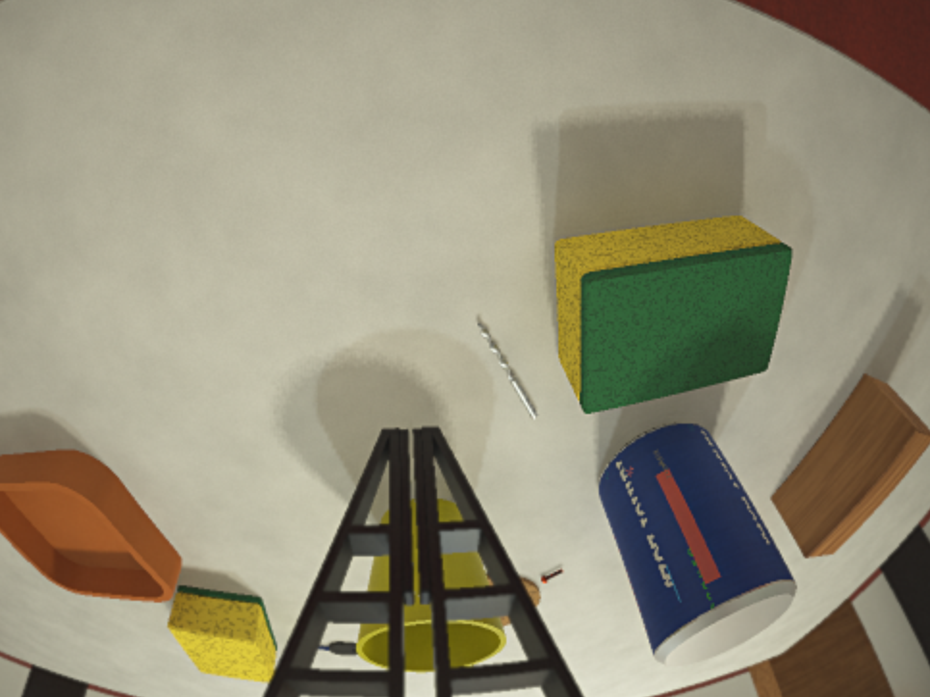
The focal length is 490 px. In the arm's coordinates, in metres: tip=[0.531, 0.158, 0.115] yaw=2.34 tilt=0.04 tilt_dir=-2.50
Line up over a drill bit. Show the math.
Drill bit: at (511, 376)
Where the gripper would land: (402, 264)
Error right in the image ≈ 0.045 m
Error up in the image ≈ -0.054 m
Image right, in the arm's axes = (cos(yaw), sin(yaw)) = (cos(2.34), sin(2.34)) = (-0.696, 0.718)
Image up, in the arm's axes = (-sin(yaw), cos(yaw)) = (-0.718, -0.696)
Move = error right × image right + error up × image up = 0.045 × (-0.696, 0.718) + (-0.054) × (-0.718, -0.696) = (0.007, 0.070) m
New position = tip + move = (0.531, 0.158) + (0.007, 0.070) = (0.538, 0.228) m
Length of the move = √(0.007² + 0.070²) = 0.070 m
Lined up already (within 0.02 m)? 0.070 ≥ 0.02, so no
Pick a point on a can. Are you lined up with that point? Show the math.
Can: at (692, 545)
Where the gripper would land: (402, 264)
Error right in the image ≈ 0.119 m
Error up in the image ≈ -0.097 m
Image right, in the arm's axes = (cos(yaw), sin(yaw)) = (cos(2.34), sin(2.34)) = (-0.696, 0.718)
Image up, in the arm's axes = (-sin(yaw), cos(yaw)) = (-0.718, -0.696)
Move = error right × image right + error up × image up = 0.119 × (-0.696, 0.718) + (-0.097) × (-0.718, -0.696) = (-0.013, 0.153) m
New position = tip + move = (0.531, 0.158) + (-0.013, 0.153) = (0.518, 0.311) m
Length of the move = √((-0.013)² + 0.153²) = 0.154 m
Lined up (within 0.02 m)? 0.154 ≥ 0.02, so no
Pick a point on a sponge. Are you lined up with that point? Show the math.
Sponge: at (667, 309)
Where the gripper would land: (402, 264)
Error right in the image ≈ 0.091 m
Error up in the image ≈ -0.002 m
Image right, in the arm's axes = (cos(yaw), sin(yaw)) = (cos(2.34), sin(2.34)) = (-0.696, 0.718)
Image up, in the arm's axes = (-sin(yaw), cos(yaw)) = (-0.718, -0.696)
Move = error right × image right + error up × image up = 0.091 × (-0.696, 0.718) + (-0.002) × (-0.718, -0.696) = (-0.062, 0.067) m
New position = tip + move = (0.531, 0.158) + (-0.062, 0.067) = (0.469, 0.225) m
Length of the move = √((-0.062)² + 0.067²) = 0.091 m
Lined up (within 0.02 m)? 0.091 ≥ 0.02, so no
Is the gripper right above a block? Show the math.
Block: at (852, 468)
Where the gripper would land: (402, 264)
Error right in the image ≈ 0.286 m
Error up in the image ≈ -0.123 m
Image right, in the arm's axes = (cos(yaw), sin(yaw)) = (cos(2.34), sin(2.34)) = (-0.696, 0.718)
Image up, in the arm's axes = (-sin(yaw), cos(yaw)) = (-0.718, -0.696)
Move = error right × image right + error up × image up = 0.286 × (-0.696, 0.718) + (-0.123) × (-0.718, -0.696) = (-0.111, 0.291) m
New position = tip + move = (0.531, 0.158) + (-0.111, 0.291) = (0.420, 0.449) m
Length of the move = √((-0.111)² + 0.291²) = 0.311 m
Lined up (within 0.02 m)? 0.311 ≥ 0.02, so no
